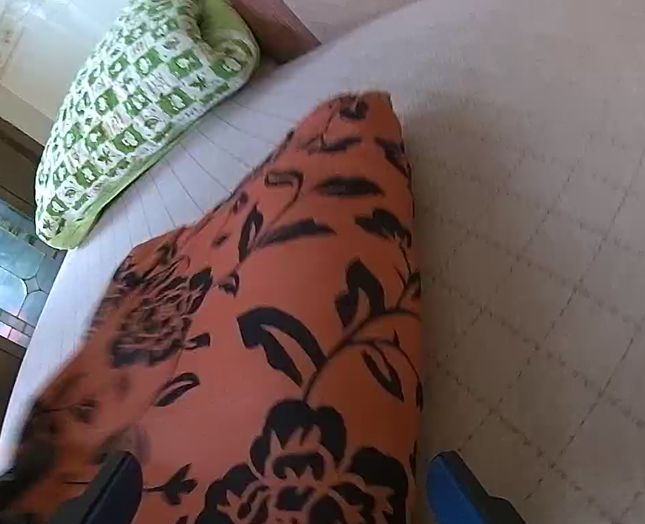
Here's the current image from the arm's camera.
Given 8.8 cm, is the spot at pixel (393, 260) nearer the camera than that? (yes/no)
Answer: no
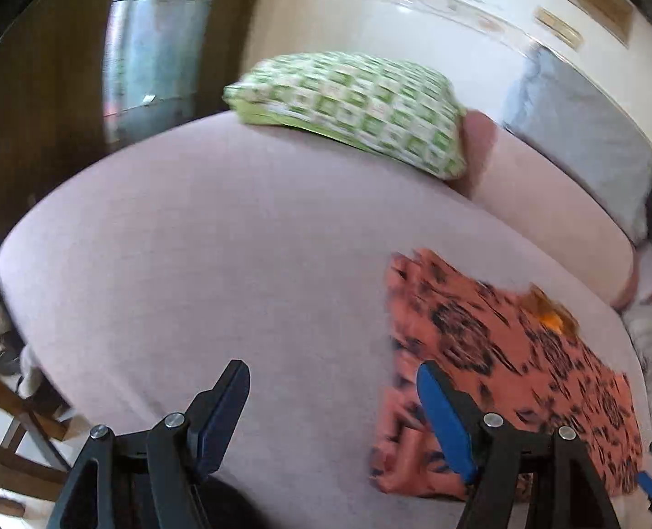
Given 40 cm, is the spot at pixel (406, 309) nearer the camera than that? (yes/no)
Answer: yes
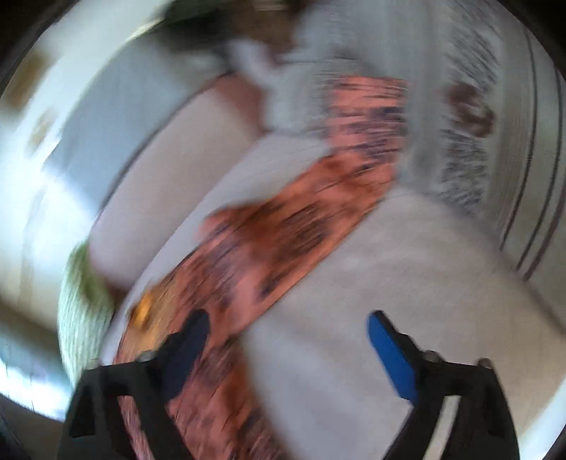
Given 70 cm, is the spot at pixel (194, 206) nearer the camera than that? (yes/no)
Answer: yes
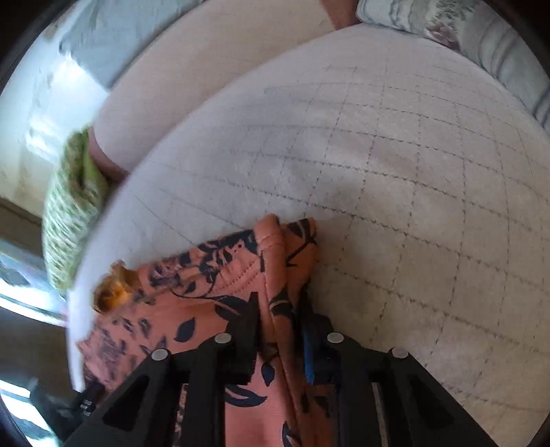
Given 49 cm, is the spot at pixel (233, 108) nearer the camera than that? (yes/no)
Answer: yes
